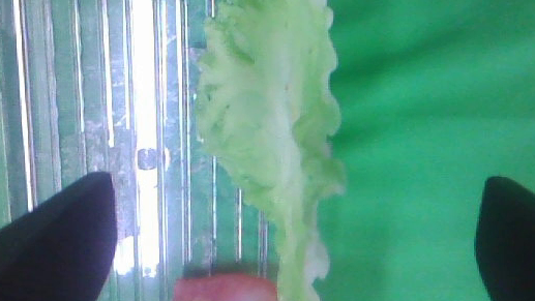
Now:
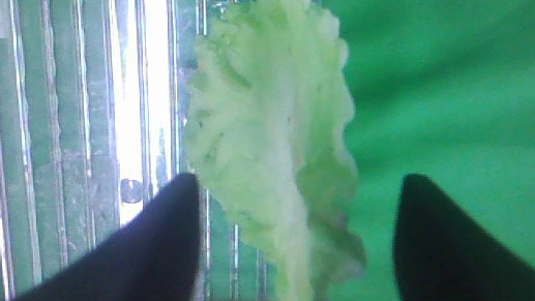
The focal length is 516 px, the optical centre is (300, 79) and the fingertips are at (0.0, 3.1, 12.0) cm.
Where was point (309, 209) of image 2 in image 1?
[302, 155]
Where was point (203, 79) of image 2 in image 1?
[211, 56]
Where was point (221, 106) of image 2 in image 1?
[228, 80]
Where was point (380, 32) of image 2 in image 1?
[367, 16]
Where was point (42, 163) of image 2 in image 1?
[68, 134]
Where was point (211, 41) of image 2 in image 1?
[219, 23]
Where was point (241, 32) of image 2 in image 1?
[245, 14]
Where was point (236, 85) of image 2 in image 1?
[241, 61]
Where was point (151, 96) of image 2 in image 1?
[165, 73]
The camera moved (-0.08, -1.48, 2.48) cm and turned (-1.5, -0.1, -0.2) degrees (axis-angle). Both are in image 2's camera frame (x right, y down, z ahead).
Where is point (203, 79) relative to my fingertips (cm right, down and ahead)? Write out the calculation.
Same point in image 1: (211, 56)
Lens distortion: small
With the camera's turn undone = (211, 56) rotated by (1.5, 0.1, 0.2) degrees = (212, 42)
Disparity in y = 42 - 79 = -37 px
Pixels from centre = 42 - 79 = -37 px
Depth = (focal length * move down - pixels from centre * move ahead) / disparity = (516 * (-1.48) - (-37) * 2.48) / (-37) = (-763.68 - (-91.76)) / (-37) = -671.92 / (-37) = 18.2 cm
Right of the camera = (x - centre x) * depth / focal length = (203 - 300) * 18.2 / 516 = -3.4 cm
Down from the camera = (y - centre y) * depth / focal length = (79 - 79) * 18.2 / 516 = 0.0 cm
From the fingertips = (right, down, depth) - fingertips = (-3.4, 0.0, 18.2) - (0.0, 3.1, 12.0) = (-3.4, -3.1, 6.2) cm
Is that point where the fingertips would close? no
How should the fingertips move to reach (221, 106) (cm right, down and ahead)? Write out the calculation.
Same point in image 1: (228, 80)
Lens distortion: small
With the camera's turn undone = (228, 80) rotated by (1.5, 0.1, 0.2) degrees = (229, 66)
Disparity in y = 66 - 106 = -40 px
Pixels from centre = 66 - 79 = -13 px
Depth = (focal length * move down - pixels from centre * move ahead) / disparity = (516 * (-1.48) - (-13) * 2.48) / (-40) = (-763.68 - (-32.24)) / (-40) = -731.44 / (-40) = 18.3 cm
Right of the camera = (x - centre x) * depth / focal length = (221 - 300) * 18.3 / 516 = -2.8 cm
Down from the camera = (y - centre y) * depth / focal length = (106 - 79) * 18.3 / 516 = 1.0 cm
From the fingertips = (right, down, depth) - fingertips = (-2.8, 1.0, 18.3) - (0.0, 3.1, 12.0) = (-2.8, -2.1, 6.3) cm
Is that point where the fingertips would close? no
